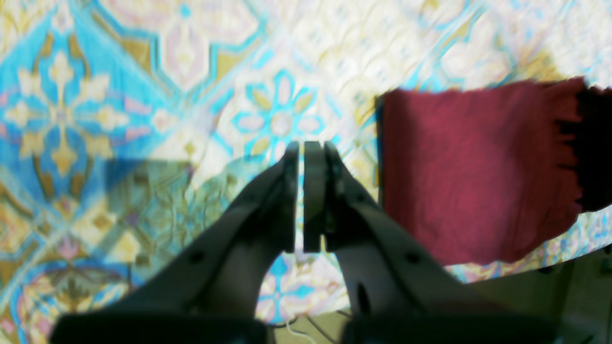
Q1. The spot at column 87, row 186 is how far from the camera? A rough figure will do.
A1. 6 inches, roughly.

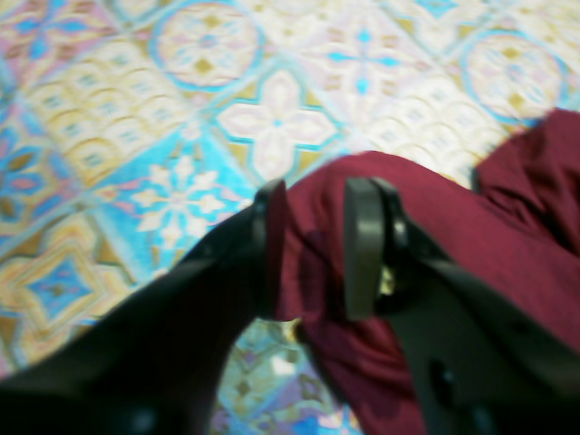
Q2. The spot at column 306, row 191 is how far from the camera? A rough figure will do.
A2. 9 inches, roughly.

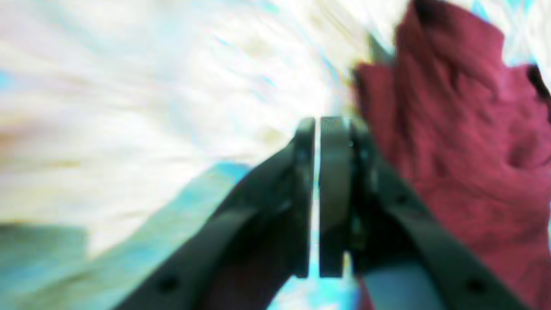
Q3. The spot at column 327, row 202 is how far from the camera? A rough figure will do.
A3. 4 inches, roughly.

